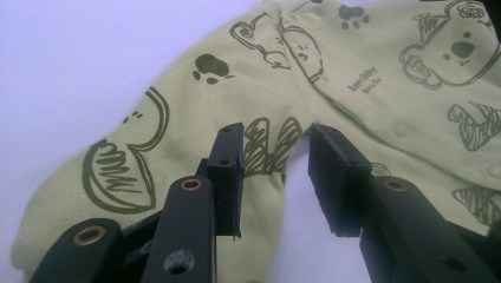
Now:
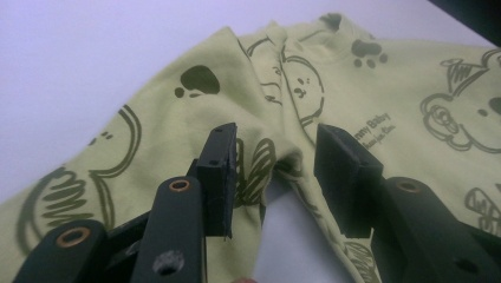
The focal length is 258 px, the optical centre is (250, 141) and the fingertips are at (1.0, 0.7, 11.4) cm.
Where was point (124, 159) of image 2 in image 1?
[155, 135]
